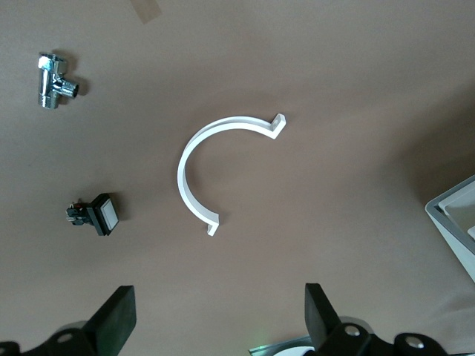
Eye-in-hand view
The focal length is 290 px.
How far to the side of the end effector does the white curved strip lie in cm? Number only. Positive means right. 1.7
Which direction, up or down in its own view, must the hand go to point right at the white curved strip? up
